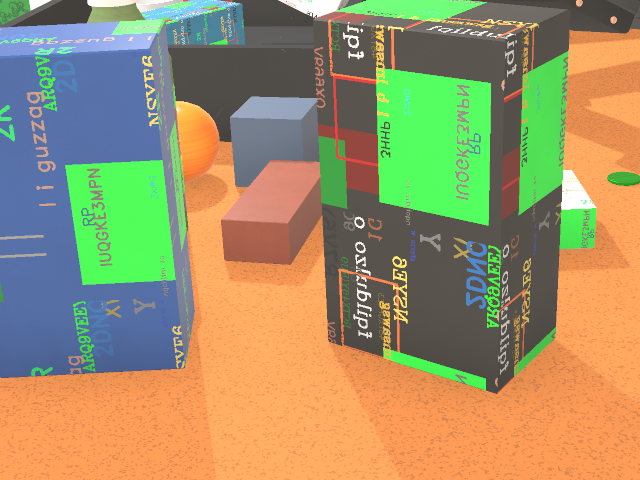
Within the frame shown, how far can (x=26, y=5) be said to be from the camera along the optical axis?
3267mm

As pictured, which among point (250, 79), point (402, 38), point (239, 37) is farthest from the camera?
point (239, 37)

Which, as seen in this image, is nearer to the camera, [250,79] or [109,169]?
[109,169]

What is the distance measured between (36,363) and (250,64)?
0.366 meters

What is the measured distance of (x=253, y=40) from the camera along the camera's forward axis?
1.165 m

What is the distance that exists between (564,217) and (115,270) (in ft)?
0.887

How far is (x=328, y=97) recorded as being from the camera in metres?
0.504

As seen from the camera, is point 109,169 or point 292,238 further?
point 292,238

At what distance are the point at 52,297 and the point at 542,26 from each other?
0.258 m

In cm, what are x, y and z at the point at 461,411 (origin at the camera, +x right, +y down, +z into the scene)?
(6.4, 7.7, 49.6)

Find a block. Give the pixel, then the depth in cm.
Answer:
[274, 214], 65.1 cm

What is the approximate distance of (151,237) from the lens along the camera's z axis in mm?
514

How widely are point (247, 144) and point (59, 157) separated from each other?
0.271m

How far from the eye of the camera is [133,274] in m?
0.521

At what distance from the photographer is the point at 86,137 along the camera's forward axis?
1.618 ft

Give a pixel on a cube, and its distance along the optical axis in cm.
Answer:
[272, 134], 75.0 cm

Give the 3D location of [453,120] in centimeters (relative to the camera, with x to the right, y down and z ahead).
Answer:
(5.7, -5.1, 46.9)

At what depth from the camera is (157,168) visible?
19.69 inches

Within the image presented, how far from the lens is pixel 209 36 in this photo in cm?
95.1
